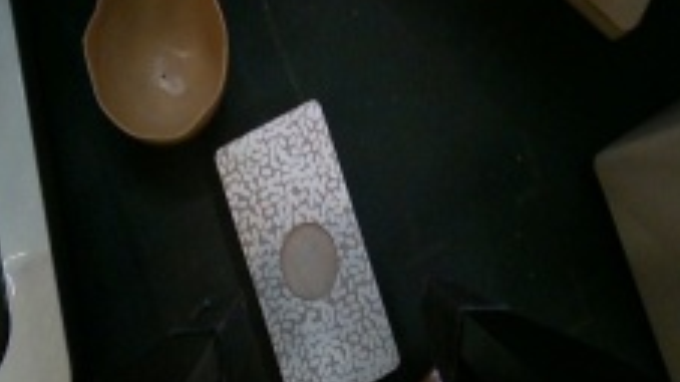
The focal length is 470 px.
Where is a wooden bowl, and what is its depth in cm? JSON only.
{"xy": [157, 37], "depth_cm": 15.7}
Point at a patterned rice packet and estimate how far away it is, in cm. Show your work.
Location: (308, 263)
Edge pixels: (250, 278), (362, 243)
Span in pixels = sqrt((362 - 250)^2 + (278 - 243)^2) = 117 px
Actual span ≈ 3.6 cm
Depth = focal length * actual span / span in pixels = 470 * 3.6 / 117 = 14.5 cm
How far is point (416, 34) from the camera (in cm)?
17.5
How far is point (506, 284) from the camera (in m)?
0.171
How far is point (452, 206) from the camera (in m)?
0.172
